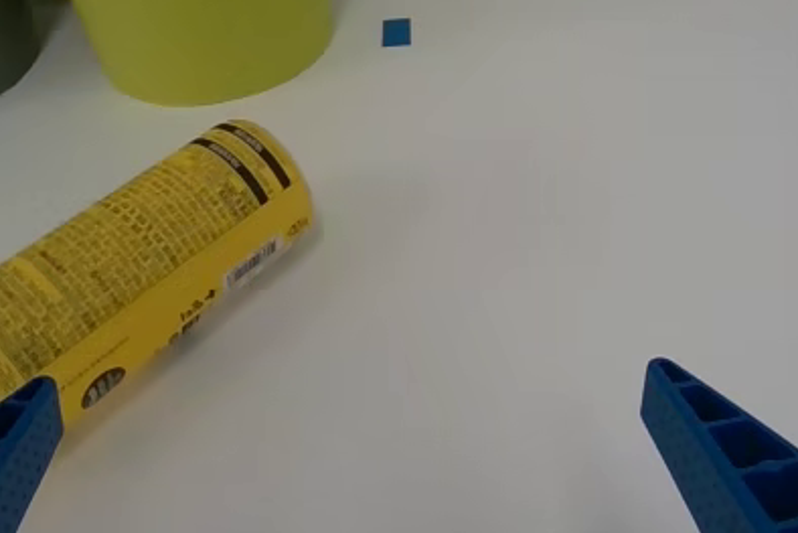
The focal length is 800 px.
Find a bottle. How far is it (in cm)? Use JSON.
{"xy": [114, 292], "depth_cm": 29.1}
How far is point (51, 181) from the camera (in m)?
0.443
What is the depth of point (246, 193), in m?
0.327
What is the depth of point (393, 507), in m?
0.269
